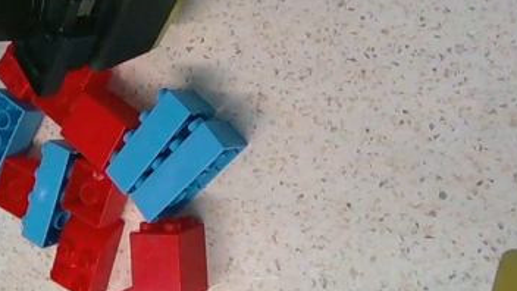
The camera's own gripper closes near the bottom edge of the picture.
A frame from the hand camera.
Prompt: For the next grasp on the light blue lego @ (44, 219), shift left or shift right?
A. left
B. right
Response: A. left

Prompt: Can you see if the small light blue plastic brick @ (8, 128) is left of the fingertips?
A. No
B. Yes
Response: B. Yes

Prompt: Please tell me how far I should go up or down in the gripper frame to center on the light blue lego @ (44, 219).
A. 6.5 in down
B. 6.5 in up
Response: A. 6.5 in down

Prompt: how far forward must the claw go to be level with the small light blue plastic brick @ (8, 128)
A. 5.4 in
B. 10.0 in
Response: B. 10.0 in

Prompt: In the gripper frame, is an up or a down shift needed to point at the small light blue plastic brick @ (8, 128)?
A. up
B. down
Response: B. down

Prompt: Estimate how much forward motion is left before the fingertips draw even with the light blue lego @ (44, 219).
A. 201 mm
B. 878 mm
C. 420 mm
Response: A. 201 mm

